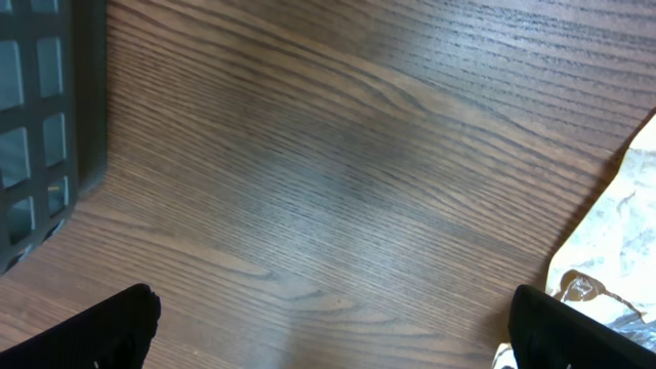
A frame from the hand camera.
Question: The surface at [621, 89] — depth?
A. 16.6 cm
B. 26.9 cm
C. 43.7 cm
Answer: A

Question: For this photo, is the surface at [344, 244] or the basket wall near [42, 113] closer to the camera?
A. the surface at [344, 244]
B. the basket wall near [42, 113]
Answer: B

Question: Distance of the surface at [40, 309] from the lens?
A. 30.3 cm
B. 55.1 cm
C. 100.4 cm
D. 182.8 cm
Answer: A

Question: is the surface at [491, 190] closer than 8 cm to the camera
A. No
B. Yes
Answer: A

Question: What is the distance between the basket wall near [42, 113] and the surface at [491, 190], measured point to point?
A. 23.6 cm
B. 13.8 cm
C. 68.8 cm
D. 40.3 cm
Answer: A

